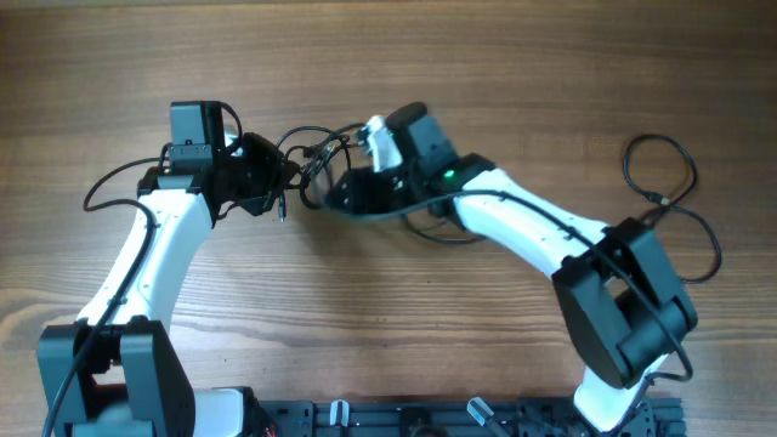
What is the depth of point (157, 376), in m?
0.422
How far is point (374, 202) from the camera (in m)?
0.752
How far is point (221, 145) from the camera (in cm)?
67.5
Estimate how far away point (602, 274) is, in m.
0.498
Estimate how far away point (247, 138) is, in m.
0.752
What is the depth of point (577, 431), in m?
0.690
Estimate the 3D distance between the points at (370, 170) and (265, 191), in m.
0.146
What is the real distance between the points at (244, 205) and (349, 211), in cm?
14.7
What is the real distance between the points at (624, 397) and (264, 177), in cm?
50.3
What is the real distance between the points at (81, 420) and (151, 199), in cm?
21.9
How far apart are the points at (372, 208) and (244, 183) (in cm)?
16.9
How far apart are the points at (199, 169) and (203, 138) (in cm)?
5.7
